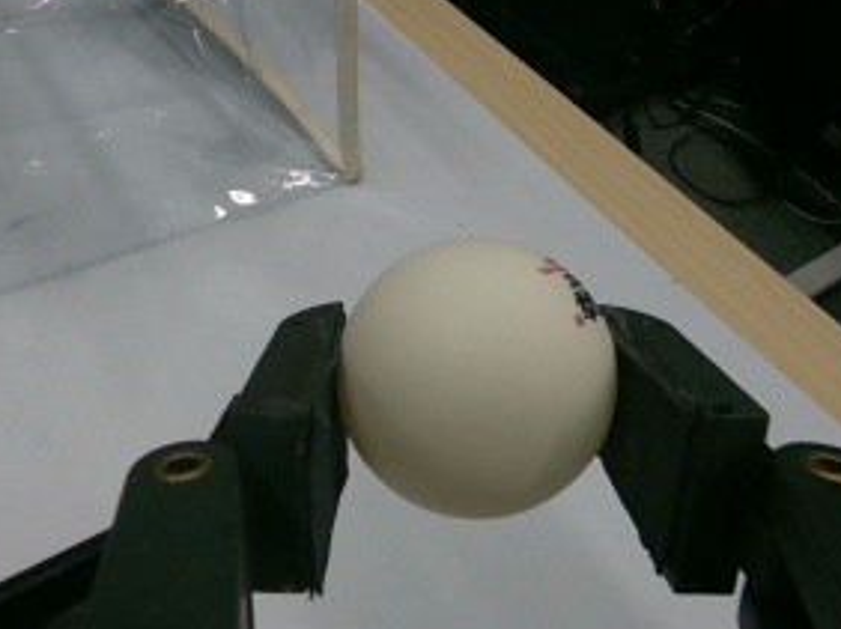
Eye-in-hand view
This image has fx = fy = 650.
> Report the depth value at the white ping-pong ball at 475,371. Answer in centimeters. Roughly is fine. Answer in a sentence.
The white ping-pong ball at 475,371 is at a depth of 8cm.
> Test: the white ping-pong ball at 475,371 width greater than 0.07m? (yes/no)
No.
